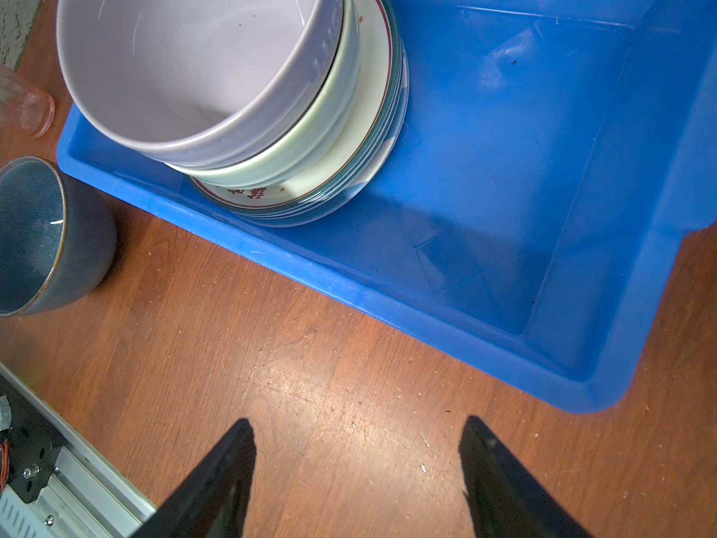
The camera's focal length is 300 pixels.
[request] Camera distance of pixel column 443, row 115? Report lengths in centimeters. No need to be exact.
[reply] 23 cm
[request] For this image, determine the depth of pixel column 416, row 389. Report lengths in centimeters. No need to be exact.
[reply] 23 cm
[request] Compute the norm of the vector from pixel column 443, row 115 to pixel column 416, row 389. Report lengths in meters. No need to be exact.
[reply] 0.20 m
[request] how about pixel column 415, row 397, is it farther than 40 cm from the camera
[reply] no
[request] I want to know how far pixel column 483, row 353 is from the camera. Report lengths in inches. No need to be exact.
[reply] 5 in
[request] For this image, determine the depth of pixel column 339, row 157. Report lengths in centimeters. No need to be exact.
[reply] 21 cm
